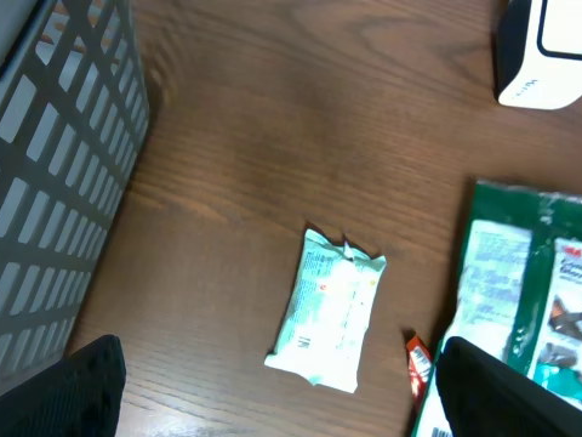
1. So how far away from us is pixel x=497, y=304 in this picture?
0.367 m
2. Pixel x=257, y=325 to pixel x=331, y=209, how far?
0.138 m
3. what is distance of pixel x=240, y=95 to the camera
0.419 m
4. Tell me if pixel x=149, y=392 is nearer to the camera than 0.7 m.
Yes
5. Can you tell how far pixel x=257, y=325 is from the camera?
0.376 m
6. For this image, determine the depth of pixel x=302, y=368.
0.362 m
